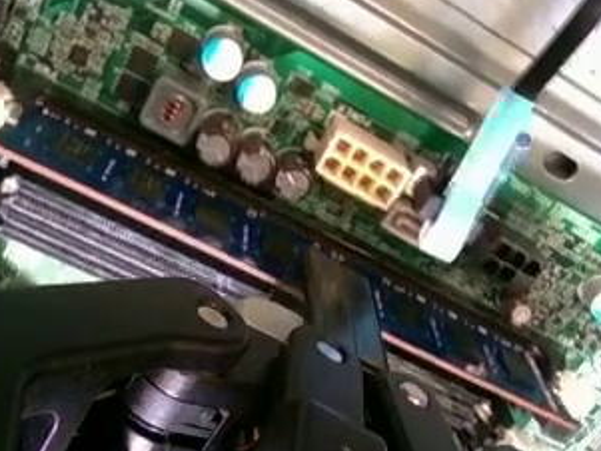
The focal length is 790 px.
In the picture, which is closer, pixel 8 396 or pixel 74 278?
pixel 8 396

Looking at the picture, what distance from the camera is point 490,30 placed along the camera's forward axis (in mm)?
183

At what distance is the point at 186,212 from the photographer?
15.7 cm

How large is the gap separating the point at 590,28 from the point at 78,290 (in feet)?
0.396

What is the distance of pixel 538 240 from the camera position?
0.615 ft

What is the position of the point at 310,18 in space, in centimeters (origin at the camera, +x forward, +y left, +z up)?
(17.4, -0.2, 4.3)

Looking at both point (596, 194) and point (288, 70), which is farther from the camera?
point (596, 194)

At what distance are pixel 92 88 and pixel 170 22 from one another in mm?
21

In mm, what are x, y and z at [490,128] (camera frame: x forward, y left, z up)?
(161, -38, 19)

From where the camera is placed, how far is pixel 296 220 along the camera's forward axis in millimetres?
175

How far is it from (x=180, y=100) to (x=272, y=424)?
0.084m

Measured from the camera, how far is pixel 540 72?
0.545ft

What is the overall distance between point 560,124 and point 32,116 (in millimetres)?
118

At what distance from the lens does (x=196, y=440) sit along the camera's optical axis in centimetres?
10.7

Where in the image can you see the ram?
(130, 186)

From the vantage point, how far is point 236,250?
157 millimetres

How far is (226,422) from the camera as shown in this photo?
109mm

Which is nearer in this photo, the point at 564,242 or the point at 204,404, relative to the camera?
the point at 204,404
